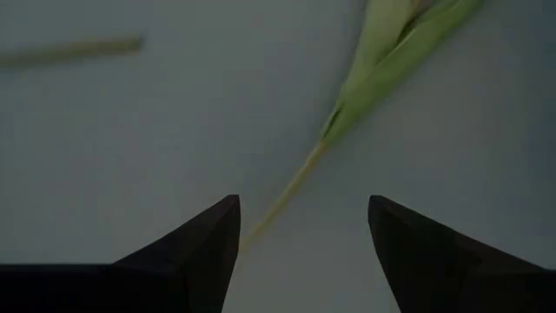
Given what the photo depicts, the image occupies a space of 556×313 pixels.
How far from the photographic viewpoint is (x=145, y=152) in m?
0.160

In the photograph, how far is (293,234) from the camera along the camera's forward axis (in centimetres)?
15.1

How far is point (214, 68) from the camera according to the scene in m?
0.149

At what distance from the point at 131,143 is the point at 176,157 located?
1.14 inches

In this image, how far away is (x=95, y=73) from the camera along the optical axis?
16.0cm

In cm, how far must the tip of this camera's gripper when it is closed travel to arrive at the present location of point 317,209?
4.0

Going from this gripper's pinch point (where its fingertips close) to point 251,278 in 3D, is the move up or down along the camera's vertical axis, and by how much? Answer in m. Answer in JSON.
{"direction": "down", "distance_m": 0.049}

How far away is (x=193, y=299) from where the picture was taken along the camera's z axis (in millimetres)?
63

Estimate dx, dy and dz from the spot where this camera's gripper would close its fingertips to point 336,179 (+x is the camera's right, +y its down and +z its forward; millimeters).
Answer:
(18, -7, 35)

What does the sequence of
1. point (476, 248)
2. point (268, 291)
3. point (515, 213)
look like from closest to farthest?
point (476, 248) → point (515, 213) → point (268, 291)

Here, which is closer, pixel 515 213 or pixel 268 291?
pixel 515 213

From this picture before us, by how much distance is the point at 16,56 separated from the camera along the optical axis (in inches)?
6.57

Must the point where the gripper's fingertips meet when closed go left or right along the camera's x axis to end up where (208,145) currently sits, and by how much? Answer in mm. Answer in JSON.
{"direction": "left", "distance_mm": 50}

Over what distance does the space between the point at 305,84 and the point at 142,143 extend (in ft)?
0.318

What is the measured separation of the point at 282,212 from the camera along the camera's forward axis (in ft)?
0.495

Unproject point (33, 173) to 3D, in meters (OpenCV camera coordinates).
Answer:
(-0.154, 0.010, 0.174)

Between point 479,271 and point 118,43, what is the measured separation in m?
0.186

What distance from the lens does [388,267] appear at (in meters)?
0.090

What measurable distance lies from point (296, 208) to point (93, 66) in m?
0.141

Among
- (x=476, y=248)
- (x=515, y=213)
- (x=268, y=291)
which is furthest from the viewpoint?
(x=268, y=291)

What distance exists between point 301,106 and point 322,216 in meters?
0.058

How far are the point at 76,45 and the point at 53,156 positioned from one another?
0.223 feet

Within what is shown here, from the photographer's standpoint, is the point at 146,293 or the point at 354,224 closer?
the point at 146,293

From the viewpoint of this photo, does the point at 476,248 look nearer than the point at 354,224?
Yes

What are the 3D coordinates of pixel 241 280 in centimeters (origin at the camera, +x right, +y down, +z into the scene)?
(-2.2, 6.9, 15.9)

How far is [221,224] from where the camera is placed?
80 millimetres

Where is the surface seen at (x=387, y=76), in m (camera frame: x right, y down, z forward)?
(0.050, -0.038, 0.131)
